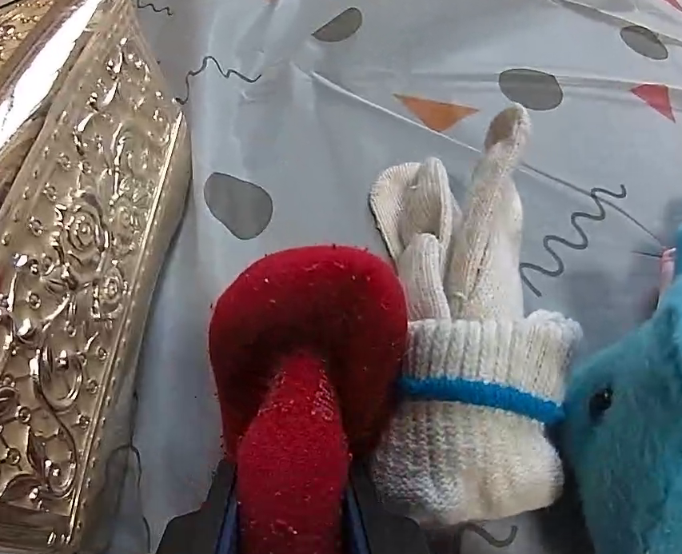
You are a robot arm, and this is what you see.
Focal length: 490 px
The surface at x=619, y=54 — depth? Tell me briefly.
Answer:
22.1 cm, roughly.
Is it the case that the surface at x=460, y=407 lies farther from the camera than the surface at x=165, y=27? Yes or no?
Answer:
No
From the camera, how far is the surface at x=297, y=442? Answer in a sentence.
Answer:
I'd estimate 9.4 cm.
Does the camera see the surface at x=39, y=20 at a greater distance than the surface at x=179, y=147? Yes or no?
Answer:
No
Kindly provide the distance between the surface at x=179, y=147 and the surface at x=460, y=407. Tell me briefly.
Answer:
About 14.1 cm, straight-line.
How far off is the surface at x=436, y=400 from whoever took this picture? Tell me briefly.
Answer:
Approximately 10.9 cm.
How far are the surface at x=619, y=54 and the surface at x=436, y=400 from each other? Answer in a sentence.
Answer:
They're about 23.3 cm apart.
